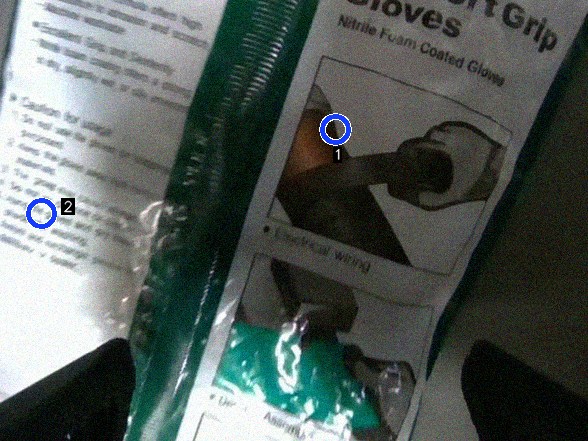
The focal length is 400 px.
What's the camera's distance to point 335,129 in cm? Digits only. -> 9.0
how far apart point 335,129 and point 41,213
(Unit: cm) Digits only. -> 7.7
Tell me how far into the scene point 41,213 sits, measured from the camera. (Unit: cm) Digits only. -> 10.1
